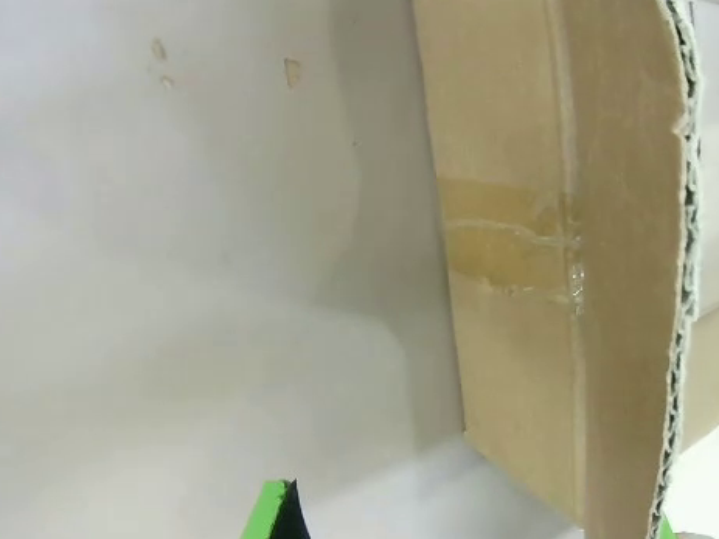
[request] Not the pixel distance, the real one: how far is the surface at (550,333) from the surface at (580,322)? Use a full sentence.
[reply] The direct distance between the surface at (550,333) and the surface at (580,322) works out to 2.0 cm.
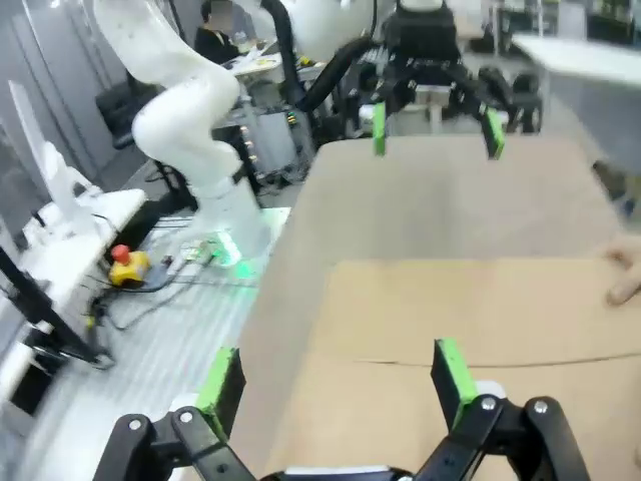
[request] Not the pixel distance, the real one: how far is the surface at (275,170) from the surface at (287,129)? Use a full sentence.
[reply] The direct distance between the surface at (275,170) and the surface at (287,129) works out to 28.9 cm.
